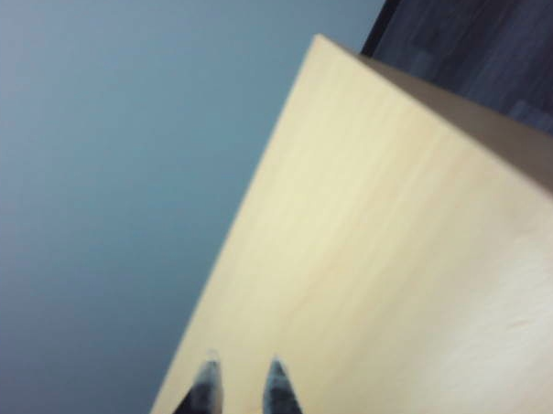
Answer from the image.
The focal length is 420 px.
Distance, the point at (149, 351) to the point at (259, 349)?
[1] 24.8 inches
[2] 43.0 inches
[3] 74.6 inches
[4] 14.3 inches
[3]

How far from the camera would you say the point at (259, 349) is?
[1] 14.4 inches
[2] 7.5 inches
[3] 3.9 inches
[1]

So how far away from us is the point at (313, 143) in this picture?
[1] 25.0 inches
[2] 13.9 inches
[2]

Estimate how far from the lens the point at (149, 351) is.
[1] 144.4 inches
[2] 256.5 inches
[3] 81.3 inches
[3]

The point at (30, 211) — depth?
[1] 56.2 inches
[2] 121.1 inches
[1]

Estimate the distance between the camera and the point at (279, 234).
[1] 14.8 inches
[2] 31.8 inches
[1]

